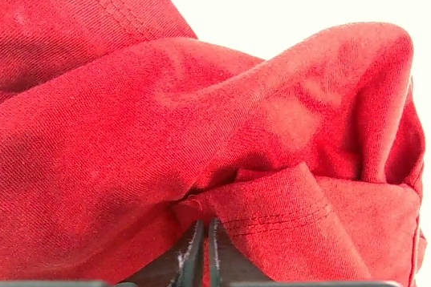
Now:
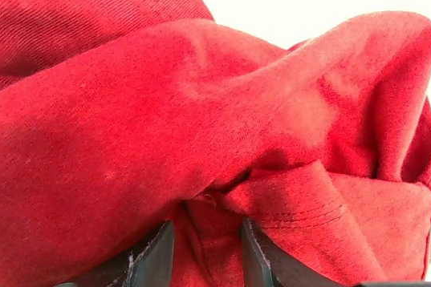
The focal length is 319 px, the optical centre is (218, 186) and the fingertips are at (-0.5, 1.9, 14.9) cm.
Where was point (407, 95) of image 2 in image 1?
[386, 101]
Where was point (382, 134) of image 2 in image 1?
[364, 138]
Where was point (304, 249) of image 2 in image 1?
[293, 249]
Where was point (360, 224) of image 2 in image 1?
[344, 223]
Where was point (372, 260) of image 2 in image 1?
[357, 259]
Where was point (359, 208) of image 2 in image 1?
[343, 208]
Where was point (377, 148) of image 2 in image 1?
[360, 152]
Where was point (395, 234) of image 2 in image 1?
[379, 234]
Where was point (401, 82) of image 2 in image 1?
[380, 88]
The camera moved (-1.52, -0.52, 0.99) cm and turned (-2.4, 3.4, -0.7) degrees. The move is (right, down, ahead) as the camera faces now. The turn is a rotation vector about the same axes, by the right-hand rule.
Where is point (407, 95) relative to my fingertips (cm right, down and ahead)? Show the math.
In image 1: (386, 101)
Lens distortion: small
With the camera's turn undone = (386, 101) rotated by (2.4, -3.4, 0.7) degrees = (365, 91)
Disparity in x = 365 - 407 = -42 px
Pixels from centre = 365 - 218 = 147 px
Depth = (focal length * move right - pixels from centre * move ahead) / disparity = (319 * (-1.52) - 147 * 0.99) / (-42) = (-484.88 - 145.53) / (-42) = -630.41 / (-42) = 15.0 cm
Right of the camera = (x - centre x) * depth / focal length = (407 - 218) * 15.0 / 319 = 8.9 cm
Down from the camera = (y - centre y) * depth / focal length = (95 - 186) * 15.0 / 319 = -4.3 cm
Offset = (right, down, depth) - fingertips = (8.9, -4.3, 15.0) - (-0.5, 1.9, 14.9) = (9.4, -6.2, 0.1) cm
If I closed now, would that point be between the fingertips? no
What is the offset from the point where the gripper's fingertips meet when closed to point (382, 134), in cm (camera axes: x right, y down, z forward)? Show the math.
In image 1: (364, 138)
Lens distortion: small
With the camera's turn undone = (364, 138) rotated by (2.4, -3.4, 0.7) degrees = (343, 127)
Disparity in x = 343 - 382 = -39 px
Pixels from centre = 343 - 218 = 125 px
Depth = (focal length * move right - pixels from centre * move ahead) / disparity = (319 * (-1.52) - 125 * 0.99) / (-39) = (-484.88 - 123.75) / (-39) = -608.63 / (-39) = 15.6 cm
Right of the camera = (x - centre x) * depth / focal length = (382 - 218) * 15.6 / 319 = 8.0 cm
Down from the camera = (y - centre y) * depth / focal length = (134 - 186) * 15.6 / 319 = -2.5 cm
Offset = (right, down, depth) - fingertips = (8.0, -2.5, 15.6) - (-0.5, 1.9, 14.9) = (8.5, -4.4, 0.7) cm
If I closed now, would that point be between the fingertips? no
